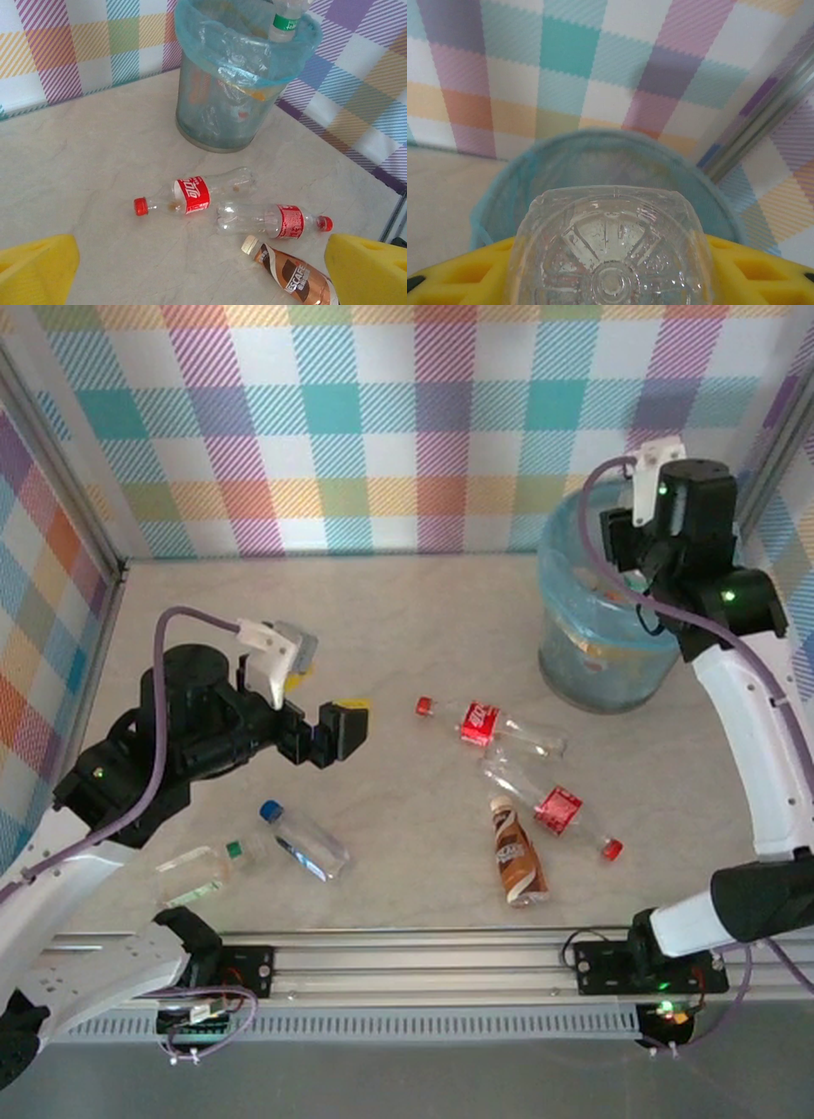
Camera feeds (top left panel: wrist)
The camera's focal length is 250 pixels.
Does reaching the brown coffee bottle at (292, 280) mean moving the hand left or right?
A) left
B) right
B
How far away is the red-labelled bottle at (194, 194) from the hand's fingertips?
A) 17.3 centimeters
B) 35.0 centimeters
B
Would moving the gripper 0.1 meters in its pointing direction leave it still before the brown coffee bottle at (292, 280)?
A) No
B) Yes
B
